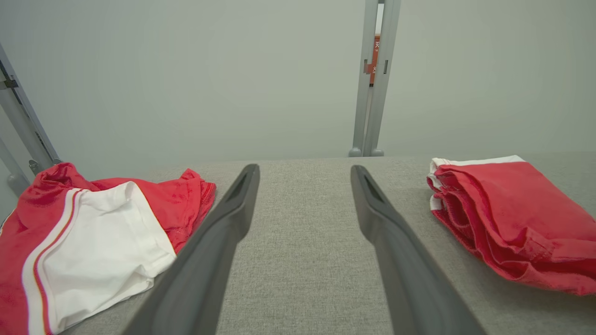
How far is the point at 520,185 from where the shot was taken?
217mm

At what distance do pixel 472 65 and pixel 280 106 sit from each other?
528mm

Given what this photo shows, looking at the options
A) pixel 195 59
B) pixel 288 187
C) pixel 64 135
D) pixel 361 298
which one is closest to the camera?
pixel 361 298

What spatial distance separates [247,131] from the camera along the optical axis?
69.2cm

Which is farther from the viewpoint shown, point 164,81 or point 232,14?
point 164,81

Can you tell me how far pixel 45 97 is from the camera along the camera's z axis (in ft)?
2.07

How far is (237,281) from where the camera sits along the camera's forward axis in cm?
20.4

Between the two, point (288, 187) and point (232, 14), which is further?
point (232, 14)

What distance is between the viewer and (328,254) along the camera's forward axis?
224 mm

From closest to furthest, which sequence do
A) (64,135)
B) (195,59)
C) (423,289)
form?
1. (423,289)
2. (195,59)
3. (64,135)

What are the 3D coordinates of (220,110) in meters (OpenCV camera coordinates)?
(-0.224, -0.144, 0.659)

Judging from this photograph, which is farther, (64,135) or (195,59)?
(64,135)

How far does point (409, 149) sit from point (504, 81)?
0.31m

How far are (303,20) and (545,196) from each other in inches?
21.96

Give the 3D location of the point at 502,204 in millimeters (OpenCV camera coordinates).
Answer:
(180, 40, 195)

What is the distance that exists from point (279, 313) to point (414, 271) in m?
0.16

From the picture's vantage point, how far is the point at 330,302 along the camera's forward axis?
0.19 metres

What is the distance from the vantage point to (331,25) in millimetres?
558

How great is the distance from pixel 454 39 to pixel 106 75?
3.048 feet

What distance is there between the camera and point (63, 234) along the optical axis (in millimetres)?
216

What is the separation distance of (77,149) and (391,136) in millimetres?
1004

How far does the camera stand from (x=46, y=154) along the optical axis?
71.1 centimetres

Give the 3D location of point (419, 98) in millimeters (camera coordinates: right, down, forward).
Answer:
(342, -172, 636)
